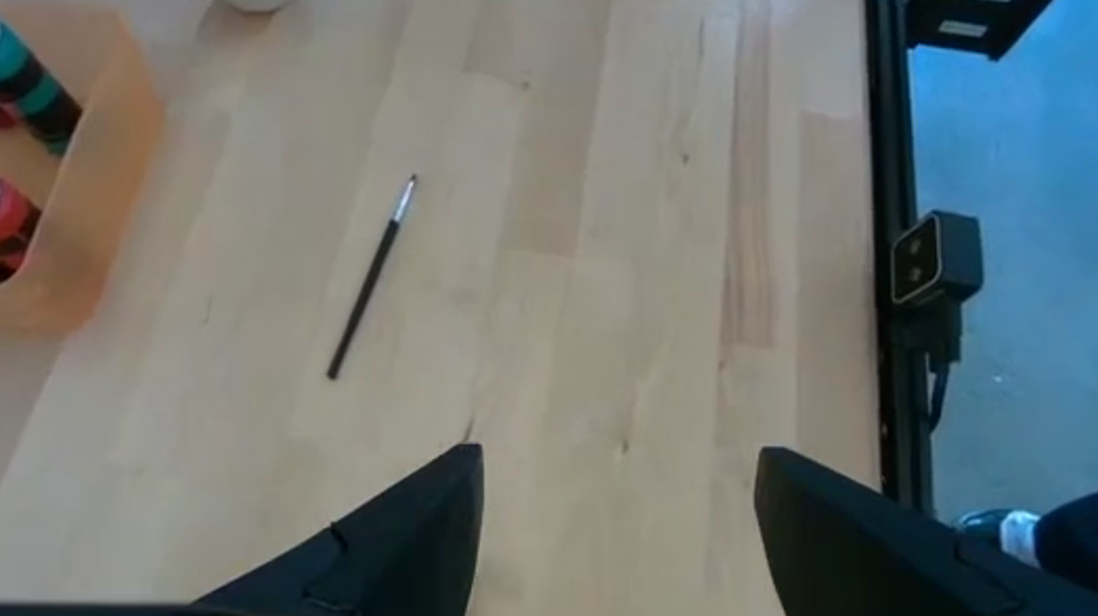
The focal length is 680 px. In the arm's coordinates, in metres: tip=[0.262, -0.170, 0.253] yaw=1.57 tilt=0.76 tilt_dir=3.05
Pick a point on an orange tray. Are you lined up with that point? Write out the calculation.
Orange tray: pixel (80, 185)
Where the gripper would land if lowered straight down: (533, 591)
Error right in the picture ≈ -0.250 m
Error up in the picture ≈ 0.201 m
Picture right, in the arm's axes = (cos(yaw), sin(yaw)) = (cos(1.57), sin(1.57)) = (0.001, 1.000)
Picture up, in the arm's axes = (-sin(yaw), cos(yaw)) = (-1.000, 0.001)
Move = error right * picture right + error up * picture up = -0.250 * (0.001, 1.000) + 0.201 * (-1.000, 0.001) = (-0.201, -0.250) m
Goal = tip + move = (0.262, -0.170) + (-0.201, -0.250) = (0.061, -0.420) m
Length of the move = sqrt((-0.201)^2 + (-0.250)^2) = 0.321 m
Lined up (within 0.02 m)? 0.321 >= 0.02, so no
